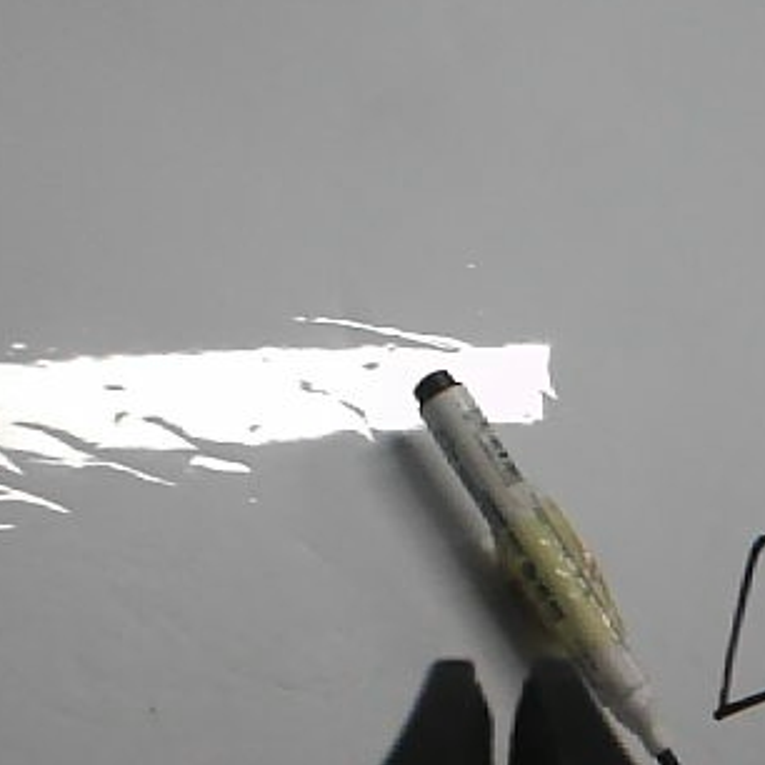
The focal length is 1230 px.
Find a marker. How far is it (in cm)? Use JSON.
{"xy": [543, 553], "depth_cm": 34.3}
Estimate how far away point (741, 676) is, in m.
0.369
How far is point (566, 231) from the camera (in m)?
0.424
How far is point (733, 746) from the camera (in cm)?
35.7
